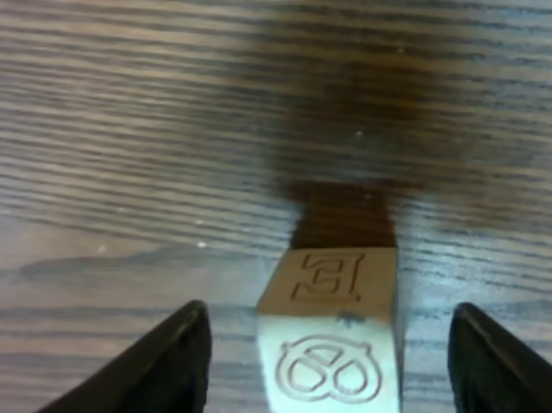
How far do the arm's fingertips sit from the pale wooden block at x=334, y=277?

Roughly 0.4 in.

